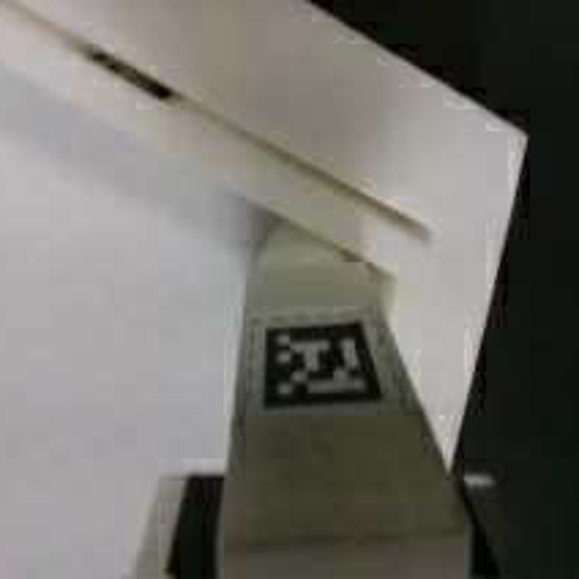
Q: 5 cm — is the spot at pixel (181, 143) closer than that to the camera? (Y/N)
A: N
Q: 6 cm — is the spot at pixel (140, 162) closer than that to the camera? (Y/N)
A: N
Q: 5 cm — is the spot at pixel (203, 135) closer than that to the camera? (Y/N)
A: N
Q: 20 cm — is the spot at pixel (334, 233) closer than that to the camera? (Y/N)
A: Y
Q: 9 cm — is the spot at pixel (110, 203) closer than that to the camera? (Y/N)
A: N
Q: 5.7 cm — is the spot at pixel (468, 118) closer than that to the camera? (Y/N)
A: N
